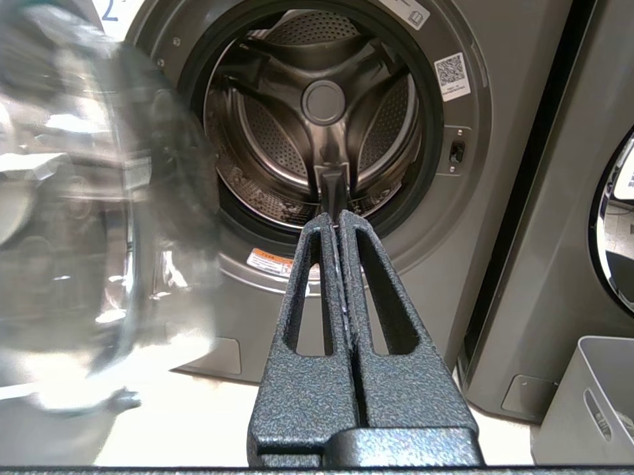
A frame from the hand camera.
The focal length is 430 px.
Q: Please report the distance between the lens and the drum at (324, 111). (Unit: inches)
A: Roughly 47 in.
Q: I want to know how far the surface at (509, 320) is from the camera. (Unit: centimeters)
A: Roughly 83 cm.
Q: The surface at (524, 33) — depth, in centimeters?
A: Roughly 58 cm.
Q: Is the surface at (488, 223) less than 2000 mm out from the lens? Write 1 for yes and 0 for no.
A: 1
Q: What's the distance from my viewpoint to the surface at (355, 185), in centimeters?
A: Roughly 127 cm.
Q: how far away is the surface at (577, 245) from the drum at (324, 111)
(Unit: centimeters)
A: Roughly 72 cm.
